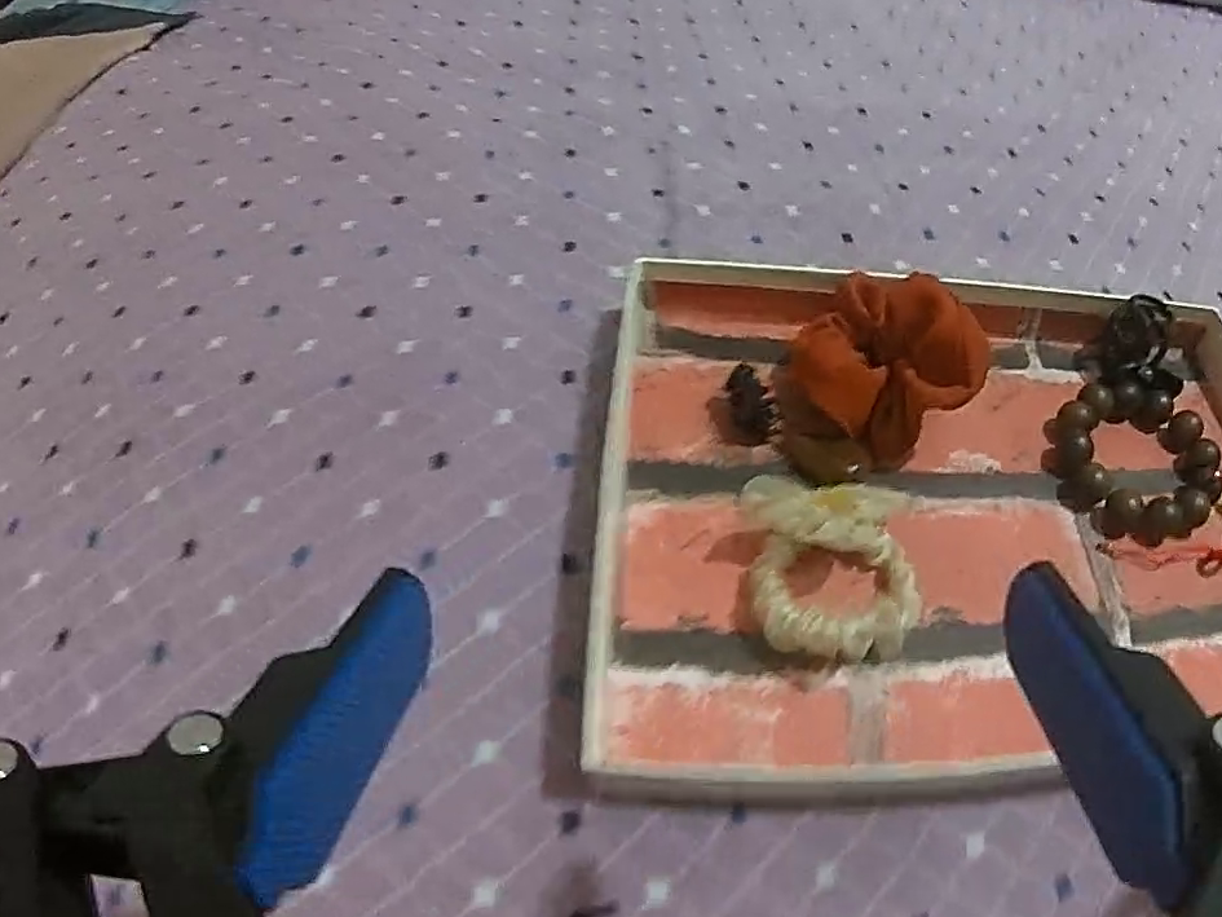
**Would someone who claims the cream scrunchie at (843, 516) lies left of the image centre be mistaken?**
yes

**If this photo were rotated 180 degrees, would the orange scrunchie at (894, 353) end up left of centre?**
yes

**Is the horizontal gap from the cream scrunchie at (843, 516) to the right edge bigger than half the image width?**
no

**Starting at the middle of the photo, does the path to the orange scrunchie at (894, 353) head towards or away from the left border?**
away from

